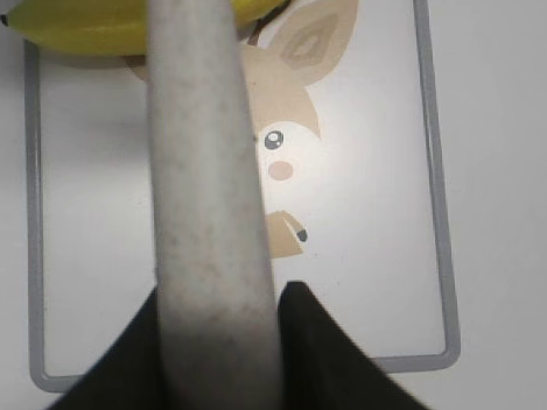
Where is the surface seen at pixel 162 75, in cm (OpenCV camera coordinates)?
(-1.8, -2.1, 9.2)

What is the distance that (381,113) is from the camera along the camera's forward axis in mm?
319

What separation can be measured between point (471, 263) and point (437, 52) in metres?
0.117

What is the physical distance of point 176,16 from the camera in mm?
93

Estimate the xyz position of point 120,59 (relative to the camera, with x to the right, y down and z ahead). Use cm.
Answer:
(-8.4, -8.0, 31.2)

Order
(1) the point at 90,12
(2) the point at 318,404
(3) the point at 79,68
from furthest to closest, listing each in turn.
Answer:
(3) the point at 79,68
(1) the point at 90,12
(2) the point at 318,404

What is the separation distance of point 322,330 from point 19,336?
0.250 metres

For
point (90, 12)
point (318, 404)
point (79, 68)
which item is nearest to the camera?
point (318, 404)

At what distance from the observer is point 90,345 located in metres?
0.293

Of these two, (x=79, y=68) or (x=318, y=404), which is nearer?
(x=318, y=404)

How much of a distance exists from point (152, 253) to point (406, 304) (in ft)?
0.450

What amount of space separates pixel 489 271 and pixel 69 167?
0.232 metres

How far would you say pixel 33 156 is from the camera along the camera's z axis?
11.97 inches

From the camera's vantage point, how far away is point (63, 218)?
0.985 feet

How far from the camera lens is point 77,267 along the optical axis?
0.298 meters

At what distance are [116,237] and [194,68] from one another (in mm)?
224

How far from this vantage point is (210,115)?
9.0cm

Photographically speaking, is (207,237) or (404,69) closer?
(207,237)

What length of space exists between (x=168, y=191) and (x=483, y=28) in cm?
29.0

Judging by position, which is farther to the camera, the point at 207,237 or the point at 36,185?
the point at 36,185

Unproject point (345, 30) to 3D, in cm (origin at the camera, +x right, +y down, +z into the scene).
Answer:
(4.0, -9.7, 32.3)

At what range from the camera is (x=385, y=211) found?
312 mm

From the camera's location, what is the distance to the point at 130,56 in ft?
1.025
